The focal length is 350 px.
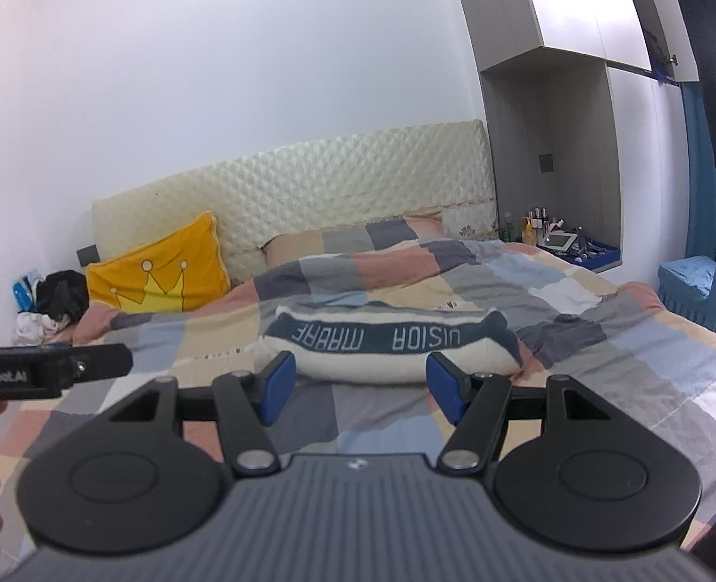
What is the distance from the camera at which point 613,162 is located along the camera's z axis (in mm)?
1096

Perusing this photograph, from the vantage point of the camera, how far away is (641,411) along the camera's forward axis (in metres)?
0.370

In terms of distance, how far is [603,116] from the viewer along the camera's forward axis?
1052 millimetres

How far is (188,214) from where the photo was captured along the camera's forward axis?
4.200 feet

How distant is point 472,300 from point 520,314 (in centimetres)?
15.9

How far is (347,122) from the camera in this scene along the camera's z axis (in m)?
1.381

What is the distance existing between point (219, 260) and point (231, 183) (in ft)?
1.039

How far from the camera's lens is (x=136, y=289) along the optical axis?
1144 mm

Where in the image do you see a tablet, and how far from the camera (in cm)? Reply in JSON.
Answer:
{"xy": [560, 240], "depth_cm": 138.0}

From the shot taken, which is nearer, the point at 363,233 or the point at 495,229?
the point at 363,233

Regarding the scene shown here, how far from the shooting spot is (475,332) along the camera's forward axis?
61.0cm

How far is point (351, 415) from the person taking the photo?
555 mm

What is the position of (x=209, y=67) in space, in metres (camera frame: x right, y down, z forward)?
(-0.659, -0.972, 1.196)

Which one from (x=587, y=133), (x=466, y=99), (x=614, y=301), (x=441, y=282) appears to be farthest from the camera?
(x=466, y=99)

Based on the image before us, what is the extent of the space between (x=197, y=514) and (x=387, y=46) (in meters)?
1.706

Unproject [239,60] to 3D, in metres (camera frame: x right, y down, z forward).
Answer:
(-0.522, -0.998, 1.211)

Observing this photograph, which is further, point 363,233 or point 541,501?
point 363,233

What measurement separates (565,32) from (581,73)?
297 millimetres

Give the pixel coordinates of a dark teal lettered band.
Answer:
(392, 346)
